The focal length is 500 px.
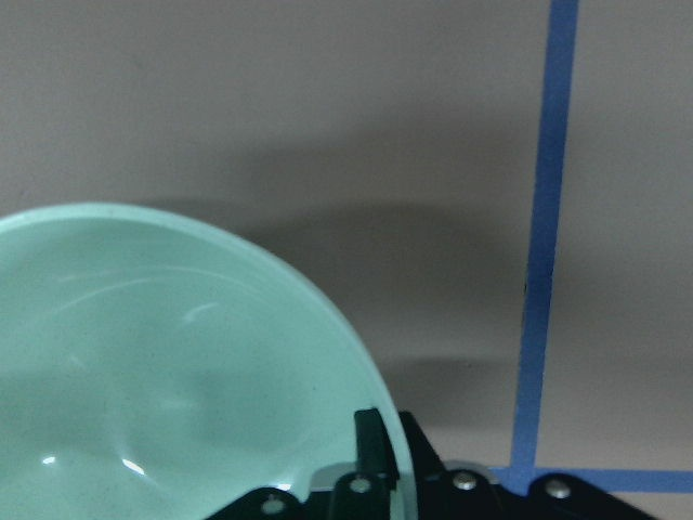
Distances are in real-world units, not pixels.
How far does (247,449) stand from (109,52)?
5.76 inches

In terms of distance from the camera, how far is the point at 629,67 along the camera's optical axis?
17.2cm

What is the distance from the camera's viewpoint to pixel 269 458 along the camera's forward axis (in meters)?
0.18

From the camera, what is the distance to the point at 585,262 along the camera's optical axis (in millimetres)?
182

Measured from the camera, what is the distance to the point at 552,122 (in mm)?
175

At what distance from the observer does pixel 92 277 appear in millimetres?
159

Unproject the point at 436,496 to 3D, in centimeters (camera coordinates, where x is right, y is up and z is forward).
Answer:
(1.9, -5.2, 10.9)

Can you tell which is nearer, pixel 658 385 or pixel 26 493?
pixel 26 493

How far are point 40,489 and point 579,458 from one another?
0.20 m

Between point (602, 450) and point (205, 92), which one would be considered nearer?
point (205, 92)

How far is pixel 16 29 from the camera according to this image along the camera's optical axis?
0.17 meters

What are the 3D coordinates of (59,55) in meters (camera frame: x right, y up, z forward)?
(-0.100, 0.070, 0.171)

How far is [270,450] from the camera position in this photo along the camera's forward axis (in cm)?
17.9

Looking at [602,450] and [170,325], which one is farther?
[602,450]

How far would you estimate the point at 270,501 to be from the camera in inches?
4.16

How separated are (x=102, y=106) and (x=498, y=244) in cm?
14.8

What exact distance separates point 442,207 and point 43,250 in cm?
12.7

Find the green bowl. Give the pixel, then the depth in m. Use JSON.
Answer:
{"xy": [164, 369], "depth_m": 0.176}
